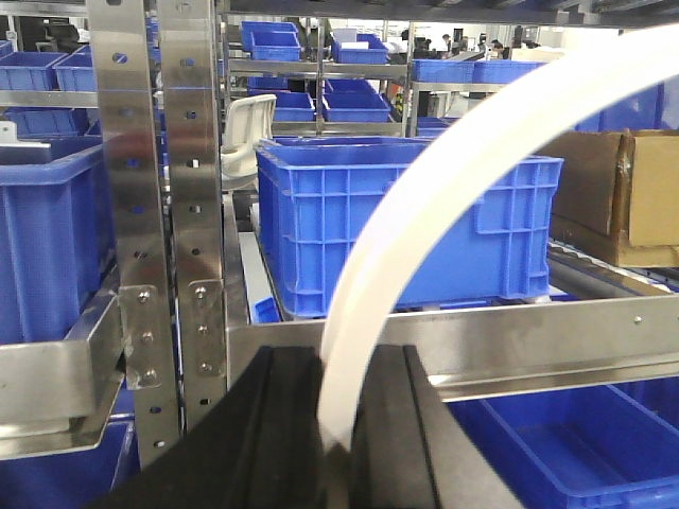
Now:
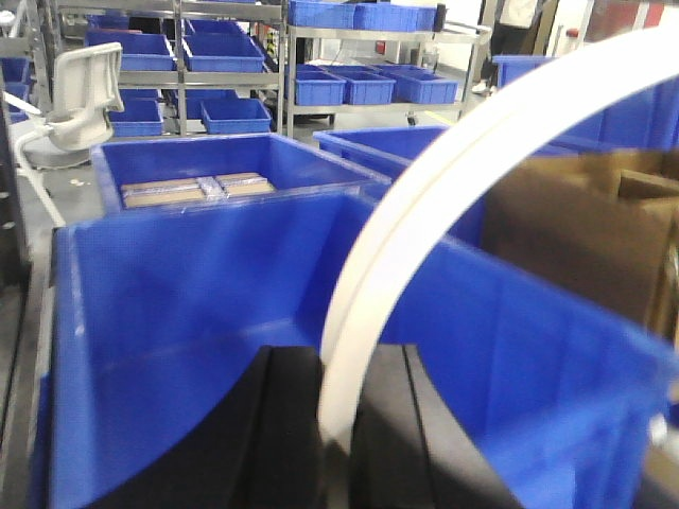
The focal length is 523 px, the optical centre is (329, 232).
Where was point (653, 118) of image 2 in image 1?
out of view
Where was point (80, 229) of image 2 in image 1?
[267, 162]
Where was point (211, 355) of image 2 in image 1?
hidden
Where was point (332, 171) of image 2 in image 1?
hidden
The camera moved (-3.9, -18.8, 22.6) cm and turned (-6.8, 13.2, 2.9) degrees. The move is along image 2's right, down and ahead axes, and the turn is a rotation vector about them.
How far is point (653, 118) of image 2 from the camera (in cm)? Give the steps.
Match in image 1: out of view, so can't triangulate
Depth by eye ≈ 97.4 cm
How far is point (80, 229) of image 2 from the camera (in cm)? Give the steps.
Match in image 1: (267, 162)
Lens distortion: small
Corrected for the turn = (267, 162) rotated by (6.8, -13.2, -2.9) degrees = (130, 98)
Shift in y = 98 - 229 = -131 px
Pixels from centre = 98 - 232 = -134 px
Depth = (focal length × move down - pixels from centre × move ahead) / shift = (523 × (-18.8) - (-134) × 22.6) / (-131) = (-9832.4 - (-3028.4)) / (-131) = -6804 / (-131) = 51.9 cm
